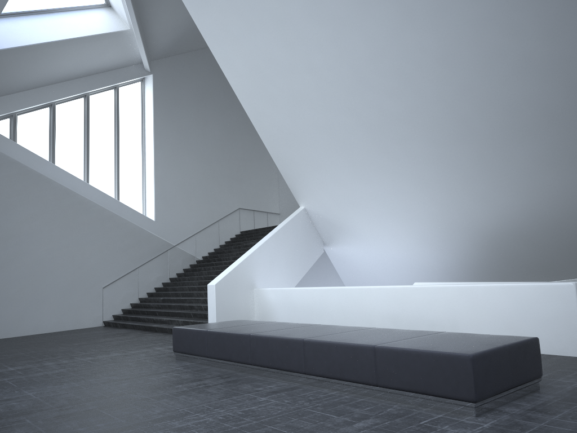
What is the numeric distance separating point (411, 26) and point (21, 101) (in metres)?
12.2

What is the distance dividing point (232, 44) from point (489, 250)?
816cm

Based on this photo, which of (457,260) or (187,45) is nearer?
(457,260)

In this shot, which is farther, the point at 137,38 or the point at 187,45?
the point at 187,45

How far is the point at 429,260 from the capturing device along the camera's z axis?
48.7 ft

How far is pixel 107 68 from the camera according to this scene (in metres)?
17.8

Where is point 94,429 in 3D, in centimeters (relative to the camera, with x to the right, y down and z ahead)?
(-186, 204, 479)

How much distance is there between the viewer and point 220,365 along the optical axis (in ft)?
25.5

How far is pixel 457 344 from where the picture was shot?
5.30 metres

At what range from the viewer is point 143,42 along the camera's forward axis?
686 inches

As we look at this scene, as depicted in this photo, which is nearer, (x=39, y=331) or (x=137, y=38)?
(x=39, y=331)

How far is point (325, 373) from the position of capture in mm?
6034

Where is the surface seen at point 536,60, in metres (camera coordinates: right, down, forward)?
(3.82, -2.41, 7.72)

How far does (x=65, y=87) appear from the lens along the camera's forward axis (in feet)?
54.1

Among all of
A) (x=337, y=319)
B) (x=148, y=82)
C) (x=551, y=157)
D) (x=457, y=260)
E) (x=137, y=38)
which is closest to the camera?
(x=551, y=157)

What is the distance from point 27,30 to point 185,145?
26.2 ft

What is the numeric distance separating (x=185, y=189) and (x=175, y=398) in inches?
608

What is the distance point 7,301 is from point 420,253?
12.0m

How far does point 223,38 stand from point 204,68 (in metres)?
10.8

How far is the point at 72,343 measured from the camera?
1213cm

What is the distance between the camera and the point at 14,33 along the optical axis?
13.6 m

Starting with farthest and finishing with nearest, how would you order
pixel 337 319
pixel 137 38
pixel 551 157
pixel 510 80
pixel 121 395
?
pixel 137 38 > pixel 337 319 > pixel 551 157 > pixel 510 80 > pixel 121 395

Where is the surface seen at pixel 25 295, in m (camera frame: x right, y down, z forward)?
(-7.73, 2.31, 14.70)
